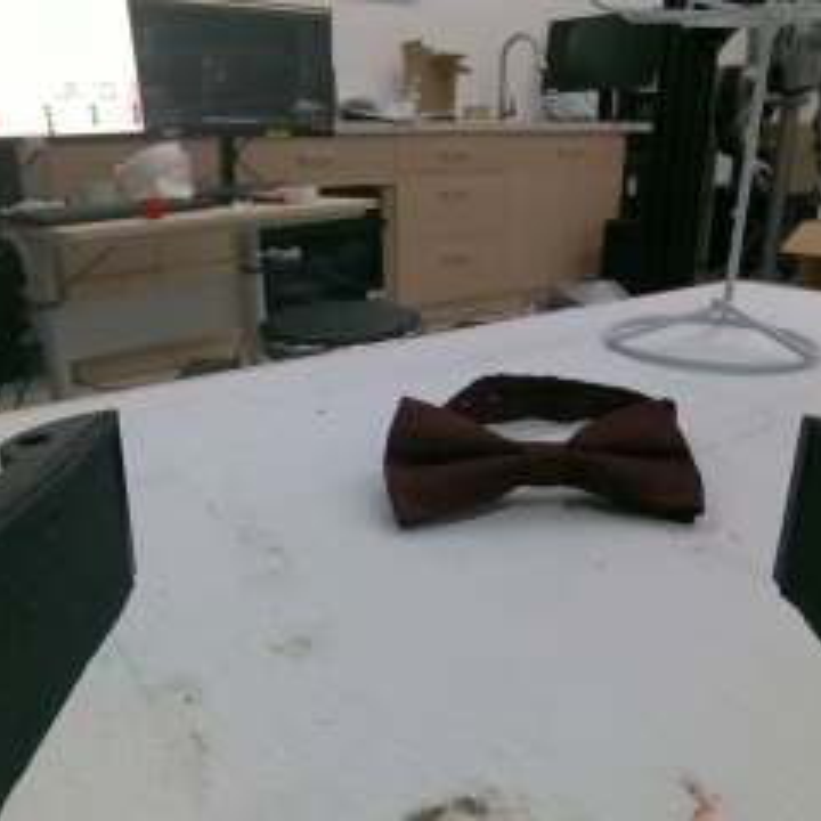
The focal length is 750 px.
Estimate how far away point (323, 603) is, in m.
0.23
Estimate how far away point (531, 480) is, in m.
0.28
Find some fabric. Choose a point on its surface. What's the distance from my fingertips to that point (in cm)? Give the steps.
Where the fingertips would meet: at (443, 459), depth: about 11.4 cm
Fabric: at (456, 466), depth: about 28.6 cm
Forward = object depth - fingertip depth = 28.6 - 11.4 = 17.2 cm
Right of the fingertips: about 2.0 cm
Down from the fingertips: about 1.4 cm
Total distance = sqrt(forward^2 + right^2 + down^2) = sqrt(17.2^2 + 2.0^2 + 1.4^2) = 17.4 cm
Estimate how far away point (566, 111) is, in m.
3.54
